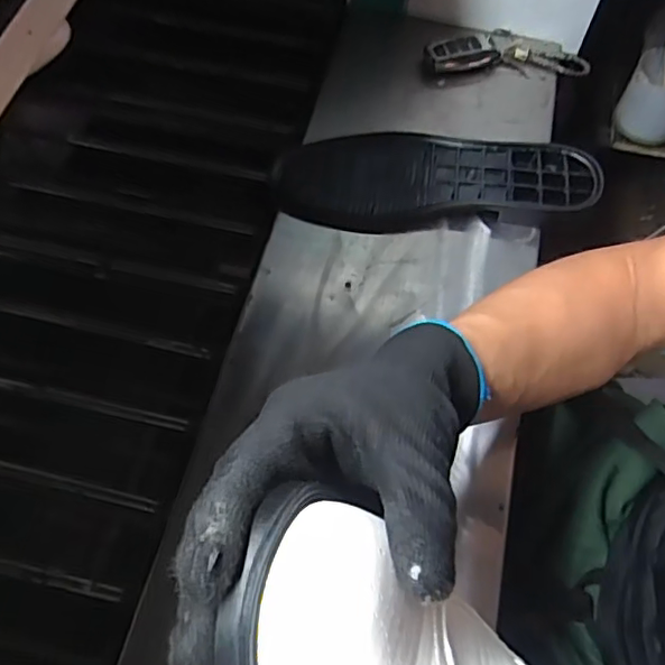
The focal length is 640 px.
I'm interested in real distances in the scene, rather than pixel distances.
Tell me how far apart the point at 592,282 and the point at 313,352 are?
0.22 meters

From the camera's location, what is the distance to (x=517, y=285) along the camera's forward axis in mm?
386

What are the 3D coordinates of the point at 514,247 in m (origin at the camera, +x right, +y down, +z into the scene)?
(0.163, -0.077, 0.569)

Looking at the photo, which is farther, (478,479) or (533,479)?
(533,479)

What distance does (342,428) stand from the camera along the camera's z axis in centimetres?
24.5

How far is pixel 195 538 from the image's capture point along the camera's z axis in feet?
0.59

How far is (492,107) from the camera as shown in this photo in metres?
0.63

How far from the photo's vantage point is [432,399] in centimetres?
27.1

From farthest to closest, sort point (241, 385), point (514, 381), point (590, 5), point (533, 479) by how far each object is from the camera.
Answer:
point (590, 5), point (533, 479), point (241, 385), point (514, 381)

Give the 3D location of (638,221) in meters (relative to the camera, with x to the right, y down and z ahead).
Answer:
(0.694, -0.252, 1.426)

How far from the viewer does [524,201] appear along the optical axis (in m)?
0.55

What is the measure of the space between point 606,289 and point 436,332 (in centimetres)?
14.4

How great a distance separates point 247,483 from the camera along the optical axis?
20.0 centimetres

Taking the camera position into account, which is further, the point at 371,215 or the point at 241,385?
the point at 371,215

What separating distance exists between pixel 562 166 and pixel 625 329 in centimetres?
22.6

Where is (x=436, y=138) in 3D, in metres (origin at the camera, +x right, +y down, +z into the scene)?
(0.098, -0.182, 0.592)

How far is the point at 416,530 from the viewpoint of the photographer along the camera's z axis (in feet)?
0.69

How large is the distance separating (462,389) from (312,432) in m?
0.11

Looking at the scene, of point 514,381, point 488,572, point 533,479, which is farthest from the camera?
point 533,479

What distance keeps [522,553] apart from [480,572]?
118 millimetres

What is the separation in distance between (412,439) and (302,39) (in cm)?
59.3

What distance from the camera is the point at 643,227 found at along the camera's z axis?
4.665 feet

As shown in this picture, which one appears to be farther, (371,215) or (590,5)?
(590,5)
